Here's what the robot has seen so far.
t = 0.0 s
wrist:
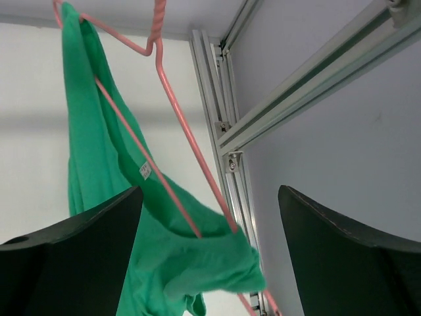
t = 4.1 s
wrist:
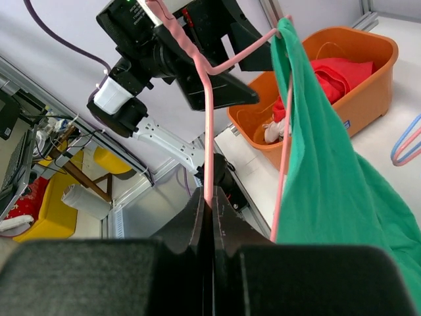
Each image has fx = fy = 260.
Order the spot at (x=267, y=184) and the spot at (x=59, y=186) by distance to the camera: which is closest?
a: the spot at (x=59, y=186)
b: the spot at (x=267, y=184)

b

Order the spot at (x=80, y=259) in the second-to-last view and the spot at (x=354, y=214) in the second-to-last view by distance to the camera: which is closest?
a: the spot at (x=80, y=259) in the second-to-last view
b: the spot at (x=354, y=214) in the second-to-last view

a

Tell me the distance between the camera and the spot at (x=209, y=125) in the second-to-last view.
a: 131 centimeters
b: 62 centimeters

b

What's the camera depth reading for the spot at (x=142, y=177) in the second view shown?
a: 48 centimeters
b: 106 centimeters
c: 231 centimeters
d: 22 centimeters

b

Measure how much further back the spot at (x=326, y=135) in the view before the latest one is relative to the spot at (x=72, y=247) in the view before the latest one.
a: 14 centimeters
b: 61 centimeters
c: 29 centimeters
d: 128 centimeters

c

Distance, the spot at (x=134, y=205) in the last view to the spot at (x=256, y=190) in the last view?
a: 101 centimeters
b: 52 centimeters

b

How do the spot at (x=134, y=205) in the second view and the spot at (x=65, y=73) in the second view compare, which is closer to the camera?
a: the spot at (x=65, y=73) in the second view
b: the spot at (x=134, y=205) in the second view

a

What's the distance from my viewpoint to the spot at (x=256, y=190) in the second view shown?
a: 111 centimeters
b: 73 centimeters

b

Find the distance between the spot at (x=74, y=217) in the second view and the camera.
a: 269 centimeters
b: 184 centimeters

a

